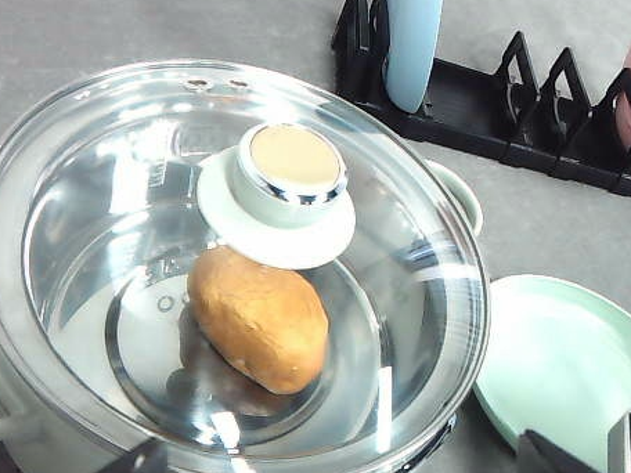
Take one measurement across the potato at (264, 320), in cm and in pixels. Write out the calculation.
Actual size ≈ 8.8 cm
Endpoints: (189, 272), (326, 359)
Size in pixels = √((326 − 189)² + (359 − 272)²) = 162 px
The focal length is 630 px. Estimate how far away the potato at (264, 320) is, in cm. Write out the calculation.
Distance from the camera = focal length × actual size ÷ size in pixels = 630 × 8.8 ÷ 162 = 34.2 cm
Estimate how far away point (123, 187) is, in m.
0.35
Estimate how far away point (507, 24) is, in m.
0.83
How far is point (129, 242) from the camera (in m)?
0.37
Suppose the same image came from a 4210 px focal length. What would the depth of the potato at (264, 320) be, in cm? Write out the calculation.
Distance from the camera = focal length × actual size ÷ size in pixels = 4210 × 8.8 ÷ 162 = 228.7 cm
